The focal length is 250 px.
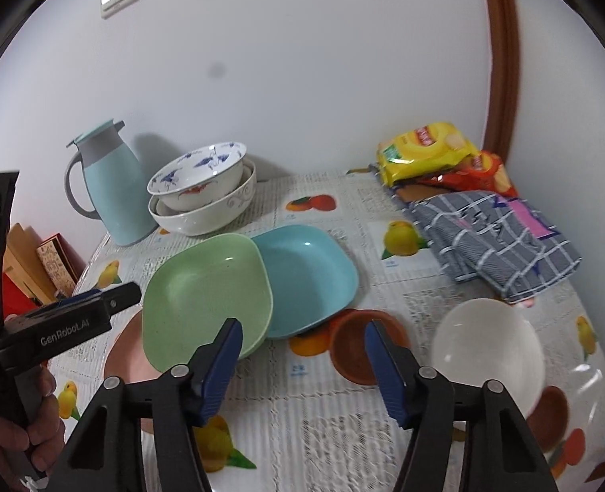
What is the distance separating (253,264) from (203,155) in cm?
31.4

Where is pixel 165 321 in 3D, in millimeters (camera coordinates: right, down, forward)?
(-146, 77, 222)

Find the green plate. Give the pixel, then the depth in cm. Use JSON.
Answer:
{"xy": [203, 296], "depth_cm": 24.2}

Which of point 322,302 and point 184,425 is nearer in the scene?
point 184,425

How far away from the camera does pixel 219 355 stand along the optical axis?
84mm

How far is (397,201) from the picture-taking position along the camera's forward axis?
38.9 centimetres

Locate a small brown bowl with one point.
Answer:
[359,348]

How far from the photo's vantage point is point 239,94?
390 millimetres

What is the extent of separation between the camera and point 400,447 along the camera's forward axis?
0.144 metres

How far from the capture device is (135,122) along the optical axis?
0.376 m

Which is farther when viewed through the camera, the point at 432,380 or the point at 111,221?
the point at 111,221

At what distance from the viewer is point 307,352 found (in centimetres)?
22.5

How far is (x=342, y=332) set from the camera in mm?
211

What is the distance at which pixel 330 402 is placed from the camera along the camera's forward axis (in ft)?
0.612

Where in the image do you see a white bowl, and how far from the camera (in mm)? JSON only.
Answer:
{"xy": [487, 348], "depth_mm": 184}

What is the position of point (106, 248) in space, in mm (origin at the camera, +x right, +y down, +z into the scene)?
(-421, -2, 406)

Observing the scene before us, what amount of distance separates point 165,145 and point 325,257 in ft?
1.329

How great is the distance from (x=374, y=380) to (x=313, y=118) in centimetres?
44.9

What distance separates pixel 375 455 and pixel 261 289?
0.592 feet

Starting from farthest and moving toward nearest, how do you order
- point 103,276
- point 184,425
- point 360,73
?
point 360,73
point 103,276
point 184,425
